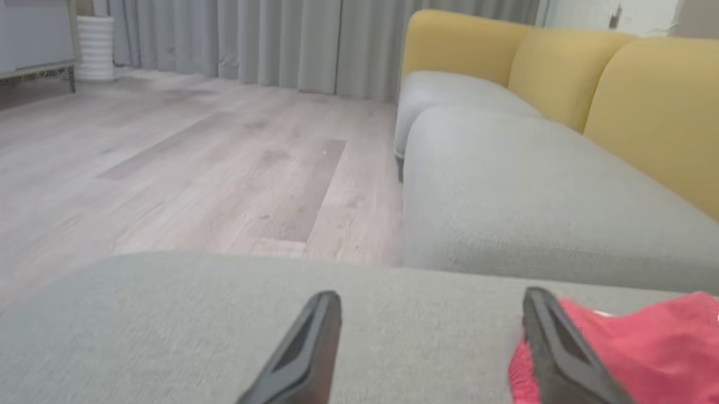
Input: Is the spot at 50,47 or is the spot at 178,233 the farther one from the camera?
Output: the spot at 50,47
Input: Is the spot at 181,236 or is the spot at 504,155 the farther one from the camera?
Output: the spot at 181,236
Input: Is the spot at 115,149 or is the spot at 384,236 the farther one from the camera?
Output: the spot at 115,149
